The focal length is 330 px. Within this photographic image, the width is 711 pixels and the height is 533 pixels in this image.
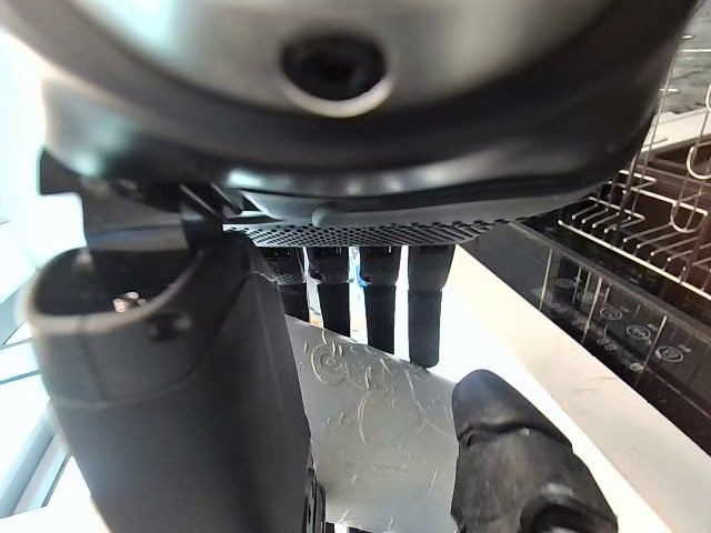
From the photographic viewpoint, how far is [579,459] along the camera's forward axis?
0.230 feet

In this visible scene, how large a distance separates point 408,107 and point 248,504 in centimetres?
7.3

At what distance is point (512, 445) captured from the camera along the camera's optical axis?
7.3 cm

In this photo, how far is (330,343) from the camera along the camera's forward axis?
118 mm

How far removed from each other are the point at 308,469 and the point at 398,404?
3.5cm

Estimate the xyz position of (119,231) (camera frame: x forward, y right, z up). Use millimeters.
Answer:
(53, -37, 7)

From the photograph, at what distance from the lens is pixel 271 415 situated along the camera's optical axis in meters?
0.066

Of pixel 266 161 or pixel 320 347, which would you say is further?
pixel 320 347

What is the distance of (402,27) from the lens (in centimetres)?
4.1

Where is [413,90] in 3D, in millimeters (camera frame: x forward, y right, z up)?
(46, 8, 26)

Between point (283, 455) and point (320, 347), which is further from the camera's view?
point (320, 347)

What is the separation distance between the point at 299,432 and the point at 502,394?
51 millimetres

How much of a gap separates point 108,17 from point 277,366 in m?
0.059

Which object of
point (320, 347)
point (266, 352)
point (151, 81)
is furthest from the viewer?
point (320, 347)

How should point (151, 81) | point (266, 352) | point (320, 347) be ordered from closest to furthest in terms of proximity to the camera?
1. point (151, 81)
2. point (266, 352)
3. point (320, 347)

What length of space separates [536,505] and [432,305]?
0.075 metres

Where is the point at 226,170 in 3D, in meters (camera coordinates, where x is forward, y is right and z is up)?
(0.051, -0.020, 0.017)

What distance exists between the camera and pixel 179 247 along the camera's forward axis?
0.178ft

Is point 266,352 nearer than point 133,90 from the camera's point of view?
No

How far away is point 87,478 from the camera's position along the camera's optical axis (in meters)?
0.054

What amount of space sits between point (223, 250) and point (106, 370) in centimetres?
2.5

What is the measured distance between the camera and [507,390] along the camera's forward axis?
0.286 feet

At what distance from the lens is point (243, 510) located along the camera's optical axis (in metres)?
0.062
